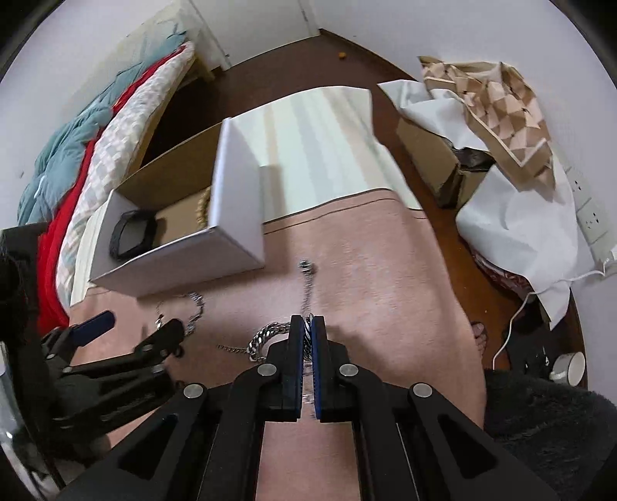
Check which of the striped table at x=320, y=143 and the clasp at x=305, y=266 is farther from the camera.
the striped table
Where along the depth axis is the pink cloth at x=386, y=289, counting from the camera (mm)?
160mm
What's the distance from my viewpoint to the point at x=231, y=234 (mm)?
146mm
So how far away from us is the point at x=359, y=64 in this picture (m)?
1.026m
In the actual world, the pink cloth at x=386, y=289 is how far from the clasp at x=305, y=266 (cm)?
6.2cm
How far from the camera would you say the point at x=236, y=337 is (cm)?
17.8cm
